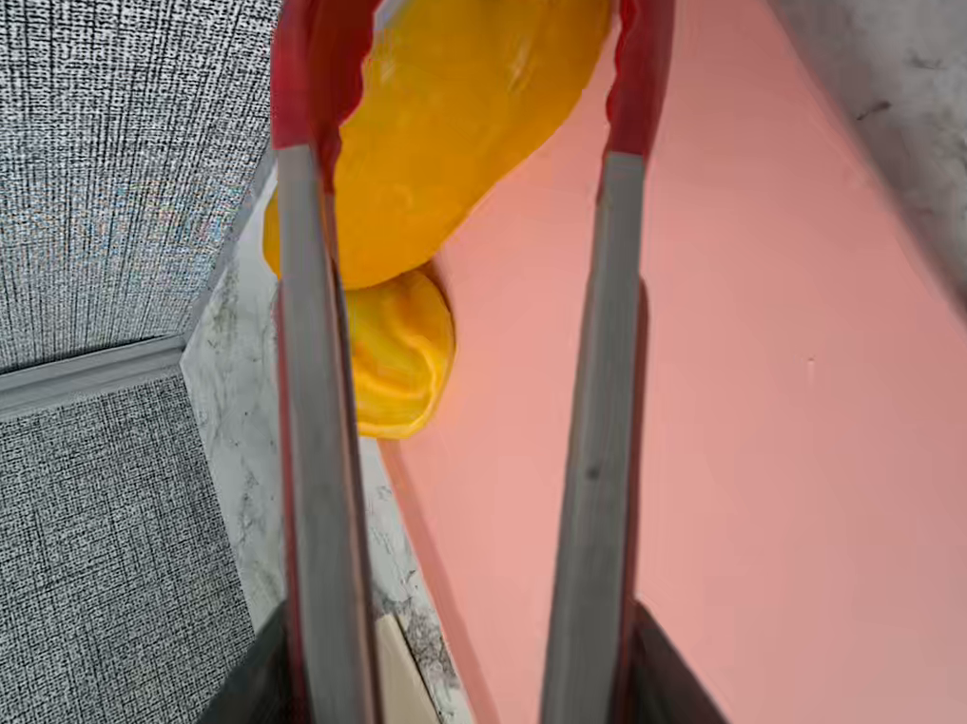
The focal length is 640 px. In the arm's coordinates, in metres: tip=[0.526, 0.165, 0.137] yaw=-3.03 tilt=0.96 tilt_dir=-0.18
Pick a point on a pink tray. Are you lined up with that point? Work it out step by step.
Pink tray: pixel (880, 581)
Spot straight below the gripper: (456, 637)
Gap right in the image: about 0.017 m
Gap up in the image: about -0.036 m, after correcting for the viewing angle (in raw pixels, the point is above the landing spot)
Image right, in the arm's axes = (cos(yaw), sin(yaw)) = (cos(-3.03), sin(-3.03)) = (-0.994, -0.111)
Image up, in the arm's axes = (-sin(yaw), cos(yaw)) = (0.111, -0.994)
Move = gap right * image right + gap up * image up = 0.017 * (-0.994, -0.111) + (-0.036) * (0.111, -0.994) = (-0.021, 0.034) m
Target = tip + move = (0.526, 0.165) + (-0.021, 0.034) = (0.505, 0.199) m
Distance to move = sqrt((-0.021)^2 + 0.034^2) = 0.040 m
Lined up (within 0.02 m)? 0.040 >= 0.02, so no
